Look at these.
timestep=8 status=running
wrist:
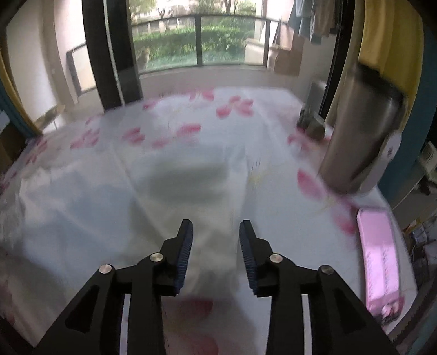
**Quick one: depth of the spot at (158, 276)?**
2.7 inches

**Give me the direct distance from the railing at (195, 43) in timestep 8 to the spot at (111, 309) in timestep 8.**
76.8 inches

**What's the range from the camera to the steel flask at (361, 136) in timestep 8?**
5.2 inches

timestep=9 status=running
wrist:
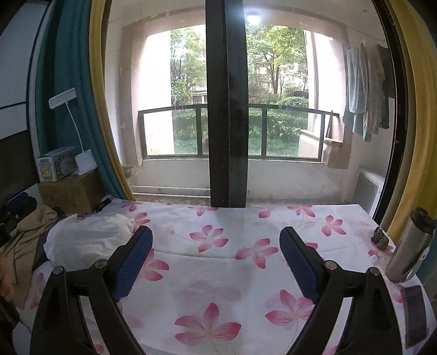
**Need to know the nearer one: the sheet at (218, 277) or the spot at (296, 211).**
the sheet at (218, 277)

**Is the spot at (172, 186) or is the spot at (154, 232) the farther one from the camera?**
the spot at (172, 186)

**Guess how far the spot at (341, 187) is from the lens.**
70.3 inches

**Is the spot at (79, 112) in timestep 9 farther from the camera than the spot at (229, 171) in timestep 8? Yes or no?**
yes

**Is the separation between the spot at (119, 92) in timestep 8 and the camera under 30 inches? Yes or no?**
yes

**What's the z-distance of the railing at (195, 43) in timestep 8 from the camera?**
53.9 inches

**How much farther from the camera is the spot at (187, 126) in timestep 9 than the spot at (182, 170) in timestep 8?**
65.9 inches

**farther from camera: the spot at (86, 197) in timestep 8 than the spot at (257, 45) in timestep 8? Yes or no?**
no

